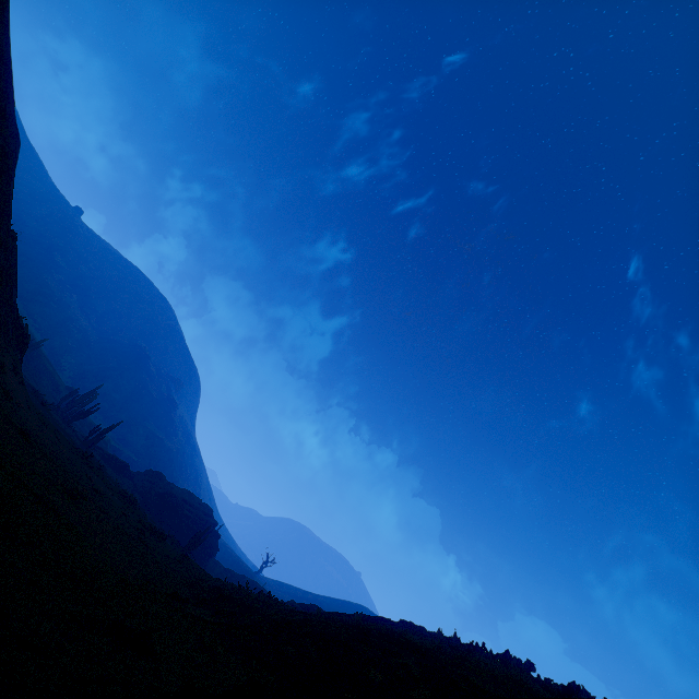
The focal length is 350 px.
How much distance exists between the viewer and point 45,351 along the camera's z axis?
6675 cm

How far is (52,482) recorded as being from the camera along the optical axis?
9539 mm

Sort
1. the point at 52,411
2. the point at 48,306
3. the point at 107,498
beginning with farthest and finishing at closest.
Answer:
1. the point at 48,306
2. the point at 52,411
3. the point at 107,498

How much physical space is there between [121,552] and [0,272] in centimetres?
1462

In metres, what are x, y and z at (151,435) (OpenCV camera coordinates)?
(-43.57, 18.84, 76.81)

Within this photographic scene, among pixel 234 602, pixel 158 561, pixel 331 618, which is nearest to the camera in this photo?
pixel 331 618

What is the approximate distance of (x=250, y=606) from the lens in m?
11.4

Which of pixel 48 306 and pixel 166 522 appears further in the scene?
pixel 48 306

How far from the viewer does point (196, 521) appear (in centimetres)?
4325

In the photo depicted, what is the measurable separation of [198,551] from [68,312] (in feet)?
215

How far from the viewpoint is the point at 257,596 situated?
43.2 ft

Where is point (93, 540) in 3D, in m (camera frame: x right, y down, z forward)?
(-6.12, 4.55, 8.35)

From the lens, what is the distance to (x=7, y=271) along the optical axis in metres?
17.0

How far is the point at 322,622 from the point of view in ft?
28.4

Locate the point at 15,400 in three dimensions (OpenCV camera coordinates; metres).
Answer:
(-14.58, 2.22, 15.27)

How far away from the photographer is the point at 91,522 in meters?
9.66

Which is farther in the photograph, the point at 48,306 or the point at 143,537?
the point at 48,306

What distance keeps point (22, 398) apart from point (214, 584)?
1300cm

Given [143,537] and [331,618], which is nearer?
[331,618]

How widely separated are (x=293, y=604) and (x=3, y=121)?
3217cm

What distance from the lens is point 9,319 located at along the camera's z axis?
17891 mm

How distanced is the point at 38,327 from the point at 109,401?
1909 cm

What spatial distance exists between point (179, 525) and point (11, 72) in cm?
4274
